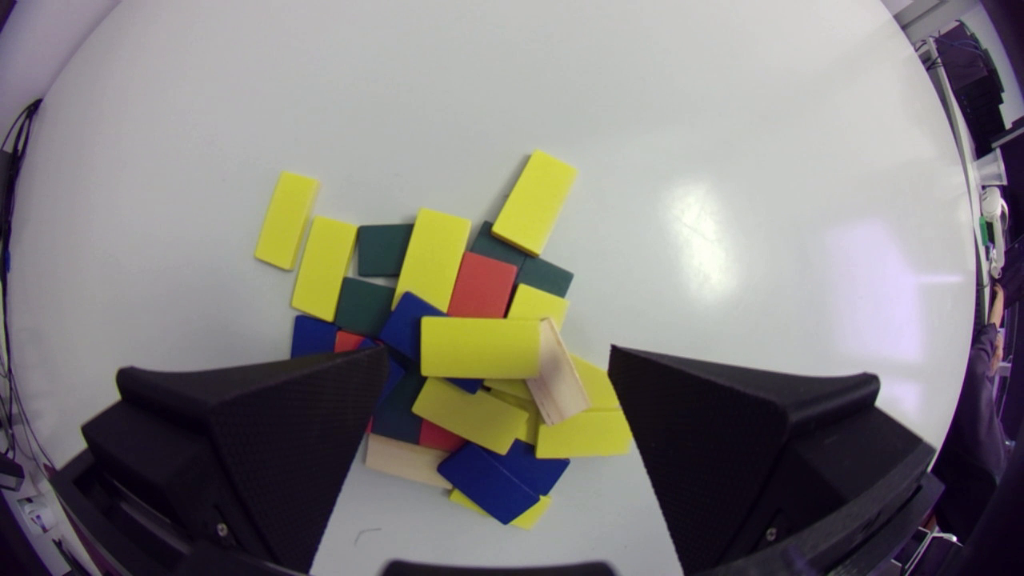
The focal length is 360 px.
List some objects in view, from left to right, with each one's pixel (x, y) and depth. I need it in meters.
- yellow wooden block: [286, 218], 0.140 m
- blue wooden block: [311, 335], 0.138 m
- yellow wooden block: [330, 246], 0.140 m
- red wooden block: [345, 341], 0.138 m
- dark green wooden block: [363, 308], 0.140 m
- dark green wooden block: [382, 248], 0.141 m
- blue wooden block: [402, 330], 0.129 m
- yellow wooden block: [414, 462], 0.137 m
- red wooden block: [432, 436], 0.137 m
- yellow wooden block: [438, 243], 0.136 m
- yellow wooden block: [450, 346], 0.124 m
- blue wooden block: [470, 470], 0.131 m
- yellow wooden block: [481, 418], 0.132 m
- red wooden block: [483, 286], 0.134 m
- yellow wooden block: [526, 219], 0.139 m
- yellow wooden block: [528, 302], 0.136 m
- yellow wooden block: [530, 517], 0.135 m
- blue wooden block: [539, 476], 0.136 m
- yellow wooden block: [600, 390], 0.139 m
- yellow wooden block: [606, 432], 0.133 m

